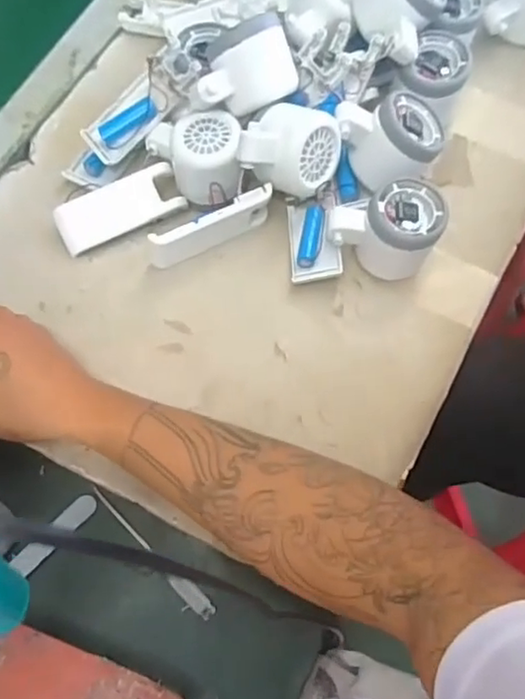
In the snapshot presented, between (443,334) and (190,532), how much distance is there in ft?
0.825

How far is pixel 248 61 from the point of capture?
501 millimetres

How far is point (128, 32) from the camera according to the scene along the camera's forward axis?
62.0cm

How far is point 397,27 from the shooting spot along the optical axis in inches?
21.53

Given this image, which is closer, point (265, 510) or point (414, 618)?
point (414, 618)

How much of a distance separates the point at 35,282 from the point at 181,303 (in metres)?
0.118

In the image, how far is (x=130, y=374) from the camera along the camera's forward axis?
0.459 metres

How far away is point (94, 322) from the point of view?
48.0 cm

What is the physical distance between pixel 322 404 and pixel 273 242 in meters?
0.146

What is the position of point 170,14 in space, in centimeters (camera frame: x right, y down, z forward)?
(-8.8, -29.2, 62.1)

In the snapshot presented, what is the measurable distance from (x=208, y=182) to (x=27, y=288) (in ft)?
0.545

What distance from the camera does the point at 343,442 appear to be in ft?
1.444

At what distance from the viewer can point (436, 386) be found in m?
0.478

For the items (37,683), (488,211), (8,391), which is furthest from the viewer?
(488,211)

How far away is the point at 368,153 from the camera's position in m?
0.534

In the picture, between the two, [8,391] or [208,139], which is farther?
[208,139]

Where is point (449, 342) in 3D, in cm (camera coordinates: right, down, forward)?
(14.2, 0.2, 49.8)

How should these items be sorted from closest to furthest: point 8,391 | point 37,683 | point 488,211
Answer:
point 37,683 < point 8,391 < point 488,211

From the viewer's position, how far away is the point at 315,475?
14.22 inches

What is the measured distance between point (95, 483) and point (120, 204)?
0.231m

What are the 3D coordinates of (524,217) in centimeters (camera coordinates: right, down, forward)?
(21.4, -10.0, 56.1)

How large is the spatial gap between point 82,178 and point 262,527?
338mm

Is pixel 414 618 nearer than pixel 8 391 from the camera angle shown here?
Yes
